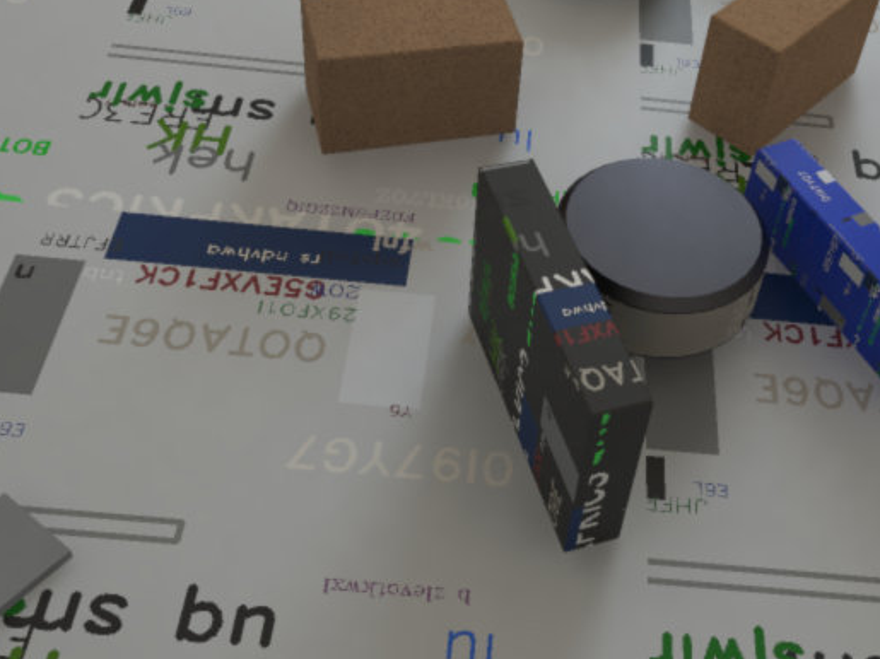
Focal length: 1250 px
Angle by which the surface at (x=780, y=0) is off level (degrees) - 0 degrees
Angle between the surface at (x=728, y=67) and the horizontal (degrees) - 90 degrees
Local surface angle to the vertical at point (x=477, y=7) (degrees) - 90 degrees
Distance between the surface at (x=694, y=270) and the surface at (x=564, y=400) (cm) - 10.5 centimeters
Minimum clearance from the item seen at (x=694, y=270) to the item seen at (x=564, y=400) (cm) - 1.4 centimeters
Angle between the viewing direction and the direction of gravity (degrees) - 40 degrees
